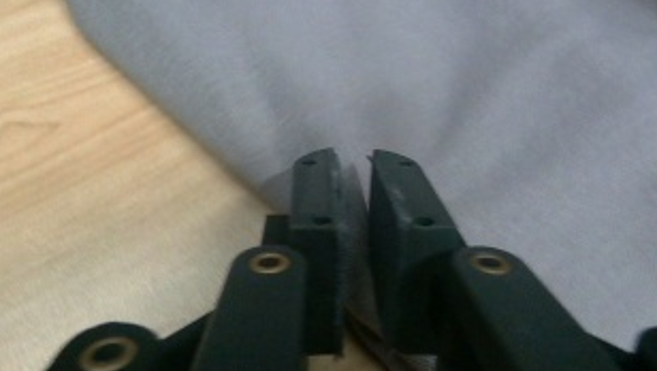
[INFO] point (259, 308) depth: 6.1 centimeters.
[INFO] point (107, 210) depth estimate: 11.2 centimeters.
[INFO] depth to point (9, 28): 13.7 centimeters.
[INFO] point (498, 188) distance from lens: 10.4 centimeters.
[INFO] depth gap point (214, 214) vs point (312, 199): 3.1 centimeters.
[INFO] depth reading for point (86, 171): 11.6 centimeters.
